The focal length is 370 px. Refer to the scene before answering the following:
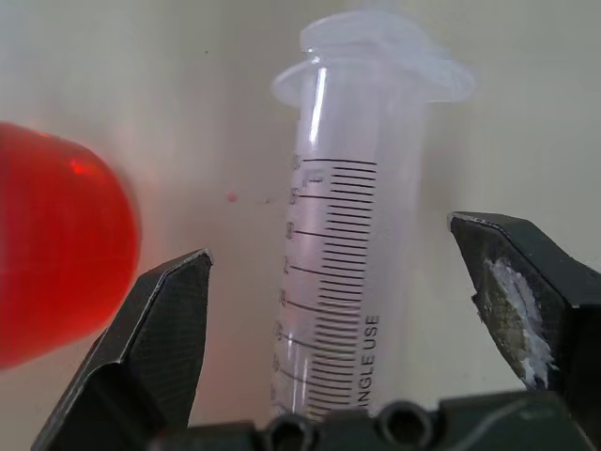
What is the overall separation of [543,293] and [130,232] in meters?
0.123

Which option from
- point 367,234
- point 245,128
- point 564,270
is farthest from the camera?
point 245,128

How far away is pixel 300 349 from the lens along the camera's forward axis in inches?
3.52

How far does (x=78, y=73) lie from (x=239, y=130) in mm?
65

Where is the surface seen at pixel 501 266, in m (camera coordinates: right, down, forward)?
(0.042, 0.009, 0.075)

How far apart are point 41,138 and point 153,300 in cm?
8.2

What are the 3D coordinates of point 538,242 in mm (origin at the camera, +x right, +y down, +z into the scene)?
(47, 4, 71)

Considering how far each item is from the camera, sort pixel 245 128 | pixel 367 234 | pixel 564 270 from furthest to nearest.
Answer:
pixel 245 128 > pixel 367 234 > pixel 564 270

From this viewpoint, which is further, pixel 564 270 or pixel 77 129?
pixel 77 129

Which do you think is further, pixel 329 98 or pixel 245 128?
pixel 245 128

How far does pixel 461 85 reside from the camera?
104 mm

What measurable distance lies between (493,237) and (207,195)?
8.4 centimetres

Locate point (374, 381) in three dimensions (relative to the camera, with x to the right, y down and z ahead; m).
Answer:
(0.019, 0.038, 0.089)

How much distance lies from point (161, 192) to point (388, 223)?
7.9 centimetres

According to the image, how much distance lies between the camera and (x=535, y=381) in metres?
0.068

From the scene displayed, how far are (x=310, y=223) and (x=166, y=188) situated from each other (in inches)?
2.42

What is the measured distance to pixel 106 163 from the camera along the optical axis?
5.16 inches

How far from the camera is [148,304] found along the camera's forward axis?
0.070m

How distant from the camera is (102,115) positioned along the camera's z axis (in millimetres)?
129

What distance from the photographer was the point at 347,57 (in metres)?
0.088

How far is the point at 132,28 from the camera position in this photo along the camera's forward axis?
5.02 inches

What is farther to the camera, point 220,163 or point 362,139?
point 220,163

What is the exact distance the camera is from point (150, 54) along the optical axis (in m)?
0.126
